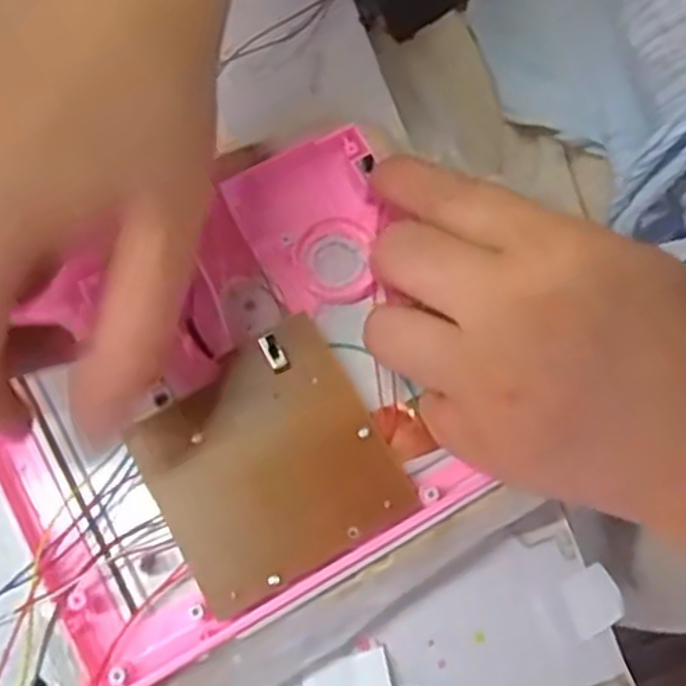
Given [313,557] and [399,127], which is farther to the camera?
[399,127]

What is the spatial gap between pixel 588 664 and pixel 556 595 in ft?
0.082

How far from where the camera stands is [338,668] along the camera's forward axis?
297 millimetres

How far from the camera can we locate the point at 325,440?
0.911 ft

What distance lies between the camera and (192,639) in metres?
0.262

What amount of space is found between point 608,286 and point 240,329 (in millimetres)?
125

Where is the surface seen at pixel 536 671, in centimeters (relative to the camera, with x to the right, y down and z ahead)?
(6.7, 11.4, 29.9)

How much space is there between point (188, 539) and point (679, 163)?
0.192 metres

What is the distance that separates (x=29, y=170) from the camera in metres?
0.185

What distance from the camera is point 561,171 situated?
0.395 meters

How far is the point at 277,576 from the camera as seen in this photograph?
0.266 m

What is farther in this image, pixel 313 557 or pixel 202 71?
pixel 313 557

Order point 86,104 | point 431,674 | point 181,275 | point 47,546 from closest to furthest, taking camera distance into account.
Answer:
point 86,104, point 181,275, point 47,546, point 431,674

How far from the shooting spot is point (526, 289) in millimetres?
237

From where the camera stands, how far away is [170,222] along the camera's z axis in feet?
0.695

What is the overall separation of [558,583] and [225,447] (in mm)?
129

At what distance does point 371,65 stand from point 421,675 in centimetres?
23.7

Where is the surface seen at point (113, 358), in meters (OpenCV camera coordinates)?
(-0.058, 0.004, 0.212)

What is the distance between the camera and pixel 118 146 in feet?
0.657

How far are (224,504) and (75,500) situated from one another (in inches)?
1.81

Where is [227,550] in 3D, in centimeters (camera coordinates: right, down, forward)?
(-3.6, 6.5, 26.8)

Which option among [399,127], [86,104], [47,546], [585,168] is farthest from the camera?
[585,168]

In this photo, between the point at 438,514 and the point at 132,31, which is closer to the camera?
the point at 132,31
